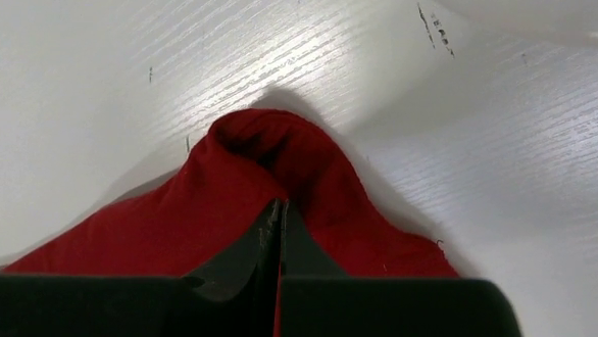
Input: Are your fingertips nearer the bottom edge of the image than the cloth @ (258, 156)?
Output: yes
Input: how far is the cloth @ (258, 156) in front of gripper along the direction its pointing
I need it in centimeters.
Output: 3.1
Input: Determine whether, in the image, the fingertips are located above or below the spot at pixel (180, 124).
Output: below
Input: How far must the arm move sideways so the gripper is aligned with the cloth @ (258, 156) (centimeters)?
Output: 1.1 left
